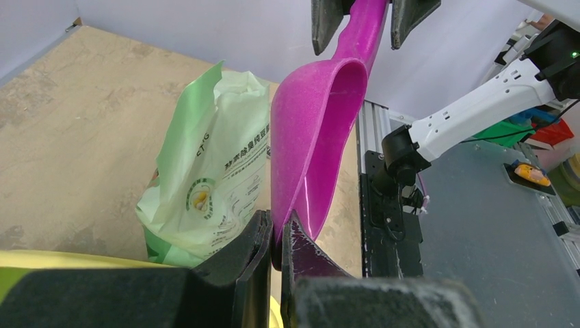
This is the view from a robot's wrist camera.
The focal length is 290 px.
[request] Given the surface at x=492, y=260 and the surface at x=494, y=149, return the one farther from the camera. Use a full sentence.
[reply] For the surface at x=492, y=260 versus the surface at x=494, y=149, the deeper object is the surface at x=494, y=149.
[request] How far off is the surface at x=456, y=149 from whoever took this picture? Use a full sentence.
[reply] In this image, the depth of the surface at x=456, y=149 is roughly 80.5 cm.
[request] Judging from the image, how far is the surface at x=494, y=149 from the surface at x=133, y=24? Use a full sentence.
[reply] The 3D distance between the surface at x=494, y=149 and the surface at x=133, y=24 comes to 104.3 cm.
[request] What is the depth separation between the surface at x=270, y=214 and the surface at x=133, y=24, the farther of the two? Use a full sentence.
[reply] The difference in camera distance, the surface at x=133, y=24 minus the surface at x=270, y=214, is 59.2 cm.
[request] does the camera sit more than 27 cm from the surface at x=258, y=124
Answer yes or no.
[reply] yes
